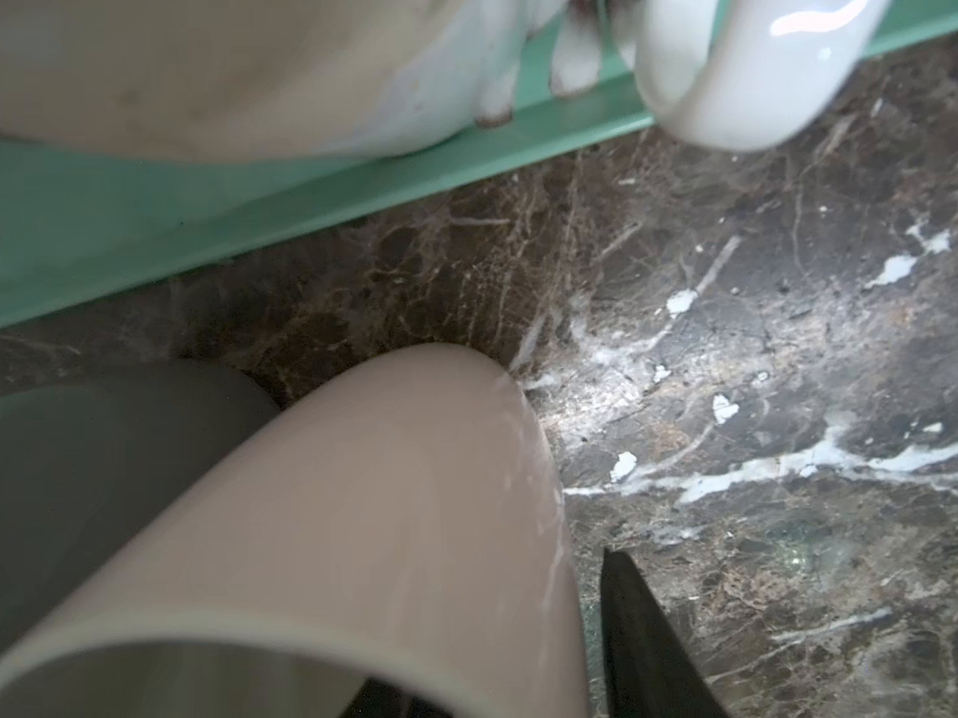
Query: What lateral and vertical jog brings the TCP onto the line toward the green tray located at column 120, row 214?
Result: The horizontal and vertical correction to target the green tray located at column 120, row 214 is 119 millimeters left and 60 millimeters up.
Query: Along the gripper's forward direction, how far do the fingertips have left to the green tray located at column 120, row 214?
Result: The forward offset of the green tray located at column 120, row 214 from the gripper's fingertips along the gripper's pointing direction is 68 millimeters.
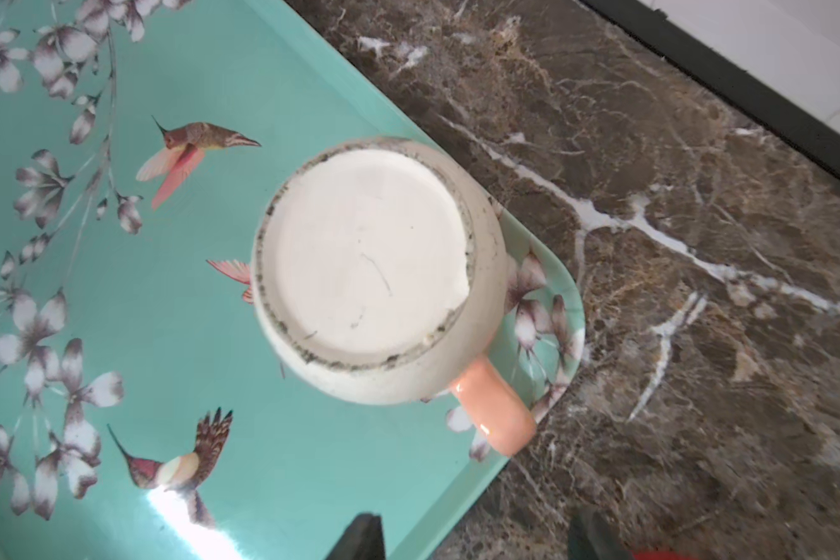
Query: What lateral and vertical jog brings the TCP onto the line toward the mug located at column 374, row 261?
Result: The horizontal and vertical correction to target the mug located at column 374, row 261 is 30 millimeters left and 36 millimeters up.
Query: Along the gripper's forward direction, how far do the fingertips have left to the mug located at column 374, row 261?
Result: The forward offset of the mug located at column 374, row 261 from the gripper's fingertips along the gripper's pointing direction is 57 millimeters.
